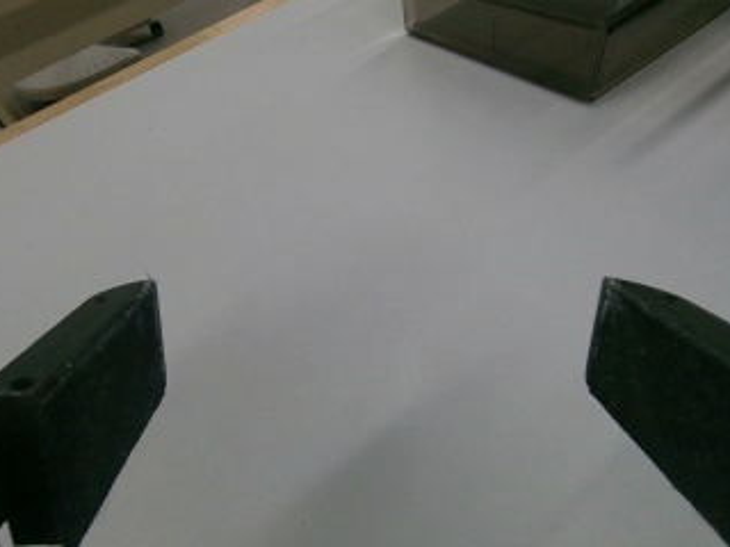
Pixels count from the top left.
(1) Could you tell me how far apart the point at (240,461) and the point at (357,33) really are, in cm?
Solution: 28.4 centimeters
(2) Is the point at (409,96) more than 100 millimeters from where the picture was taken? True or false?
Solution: true
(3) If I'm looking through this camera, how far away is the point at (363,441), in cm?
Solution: 15.4 centimeters
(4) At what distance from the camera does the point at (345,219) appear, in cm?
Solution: 21.8 centimeters
